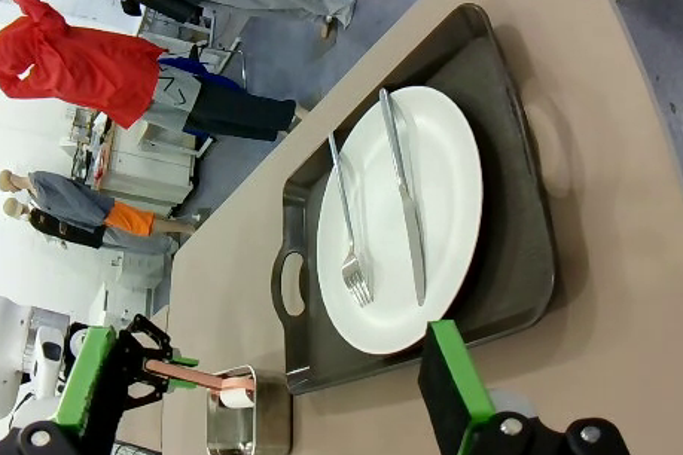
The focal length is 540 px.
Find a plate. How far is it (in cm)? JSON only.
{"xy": [438, 144], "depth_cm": 47.0}
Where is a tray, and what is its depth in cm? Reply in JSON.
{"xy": [505, 296], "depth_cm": 38.0}
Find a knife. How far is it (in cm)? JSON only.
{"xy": [415, 237], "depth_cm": 47.3}
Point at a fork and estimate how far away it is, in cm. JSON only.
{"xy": [351, 274], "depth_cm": 54.4}
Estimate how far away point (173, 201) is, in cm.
498.7
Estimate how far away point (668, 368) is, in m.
0.249
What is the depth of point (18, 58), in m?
2.250
